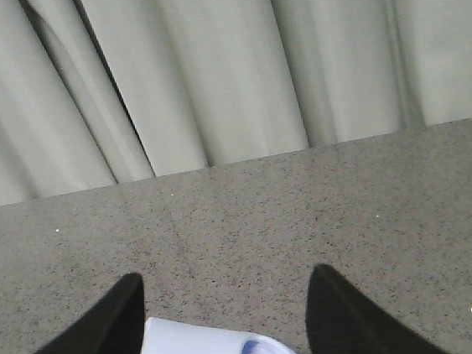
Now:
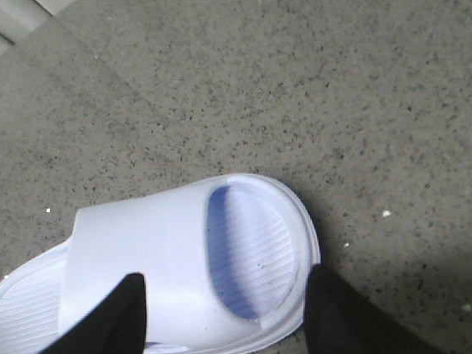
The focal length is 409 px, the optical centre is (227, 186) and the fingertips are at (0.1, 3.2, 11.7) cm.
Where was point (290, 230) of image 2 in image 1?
out of view
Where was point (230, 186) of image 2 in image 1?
[258, 343]
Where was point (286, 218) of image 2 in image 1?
out of view
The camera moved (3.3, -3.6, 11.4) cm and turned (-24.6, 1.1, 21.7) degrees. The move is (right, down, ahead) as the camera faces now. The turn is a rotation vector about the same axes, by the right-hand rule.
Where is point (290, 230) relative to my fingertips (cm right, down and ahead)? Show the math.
Same point in image 1: out of view, so can't triangulate
Depth ~ 19.7 cm
Right of the camera = (x - centre x) * depth / focal length = (290 - 227) * 19.7 / 409 = 3.0 cm
Down from the camera = (y - centre y) * depth / focal length = (230 - 186) * 19.7 / 409 = 2.1 cm
Offset = (right, down, depth) - fingertips = (3.0, 2.1, 19.7) - (0.1, 3.2, 11.7) = (2.9, -1.1, 8.0) cm
Would the fingertips close on that exact spot? no
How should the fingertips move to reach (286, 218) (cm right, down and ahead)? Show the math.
Same point in image 1: out of view, so can't triangulate
Depth ~ 20.0 cm
Right of the camera = (x - centre x) * depth / focal length = (286 - 227) * 20.0 / 409 = 2.9 cm
Down from the camera = (y - centre y) * depth / focal length = (218 - 186) * 20.0 / 409 = 1.6 cm
Offset = (right, down, depth) - fingertips = (2.9, 1.6, 20.0) - (0.1, 3.2, 11.7) = (2.8, -1.6, 8.3) cm
Would the fingertips close on that exact spot? no
